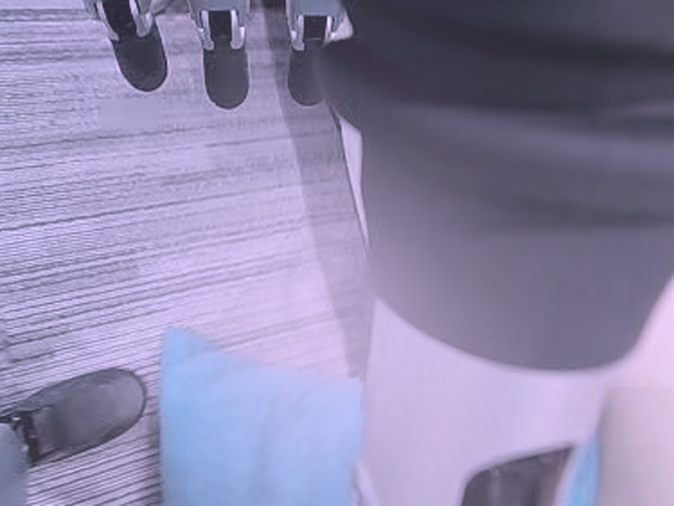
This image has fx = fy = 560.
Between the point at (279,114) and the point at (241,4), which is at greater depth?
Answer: The point at (279,114)
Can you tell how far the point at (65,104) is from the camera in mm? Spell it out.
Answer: Five hundred forty-eight millimetres
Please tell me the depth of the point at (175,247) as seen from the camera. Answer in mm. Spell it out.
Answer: Five hundred seventy-two millimetres
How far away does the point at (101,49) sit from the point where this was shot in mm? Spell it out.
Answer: Five hundred seventy-three millimetres
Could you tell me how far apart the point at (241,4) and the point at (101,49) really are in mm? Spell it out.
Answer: Four hundred eighty-nine millimetres
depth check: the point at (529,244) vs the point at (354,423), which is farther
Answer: The point at (354,423)
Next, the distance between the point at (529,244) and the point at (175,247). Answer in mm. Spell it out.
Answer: Five hundred forty-two millimetres
